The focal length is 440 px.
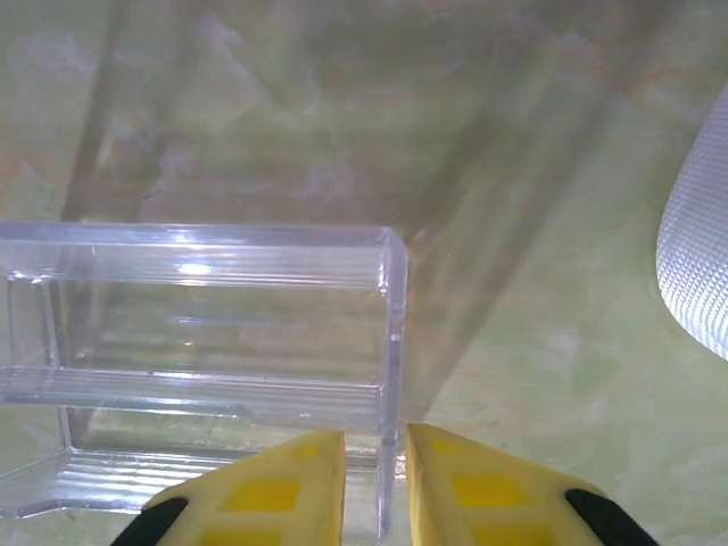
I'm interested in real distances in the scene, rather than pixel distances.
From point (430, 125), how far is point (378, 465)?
10.0 cm

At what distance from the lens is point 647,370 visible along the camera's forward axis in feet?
0.412

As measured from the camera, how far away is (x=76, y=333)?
0.133m

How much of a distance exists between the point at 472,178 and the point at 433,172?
0.034 ft

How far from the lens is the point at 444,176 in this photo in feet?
0.384

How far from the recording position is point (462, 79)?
0.366 feet

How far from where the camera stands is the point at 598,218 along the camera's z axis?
117 millimetres

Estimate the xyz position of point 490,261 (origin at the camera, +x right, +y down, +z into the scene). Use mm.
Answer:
(34, -3, 121)

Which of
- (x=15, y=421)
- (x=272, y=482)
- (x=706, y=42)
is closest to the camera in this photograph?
(x=272, y=482)

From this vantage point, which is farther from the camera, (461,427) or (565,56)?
(461,427)

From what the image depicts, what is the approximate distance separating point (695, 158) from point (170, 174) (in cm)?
13.4

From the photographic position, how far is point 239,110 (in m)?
0.116

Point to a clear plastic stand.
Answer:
(205, 342)

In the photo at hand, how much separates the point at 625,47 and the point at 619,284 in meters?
0.060

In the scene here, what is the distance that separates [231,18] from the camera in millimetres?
111

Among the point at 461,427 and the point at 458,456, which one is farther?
the point at 461,427

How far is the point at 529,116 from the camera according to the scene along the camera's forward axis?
11.2 centimetres

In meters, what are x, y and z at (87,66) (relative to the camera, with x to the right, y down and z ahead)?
(-0.074, -0.055, 0.116)
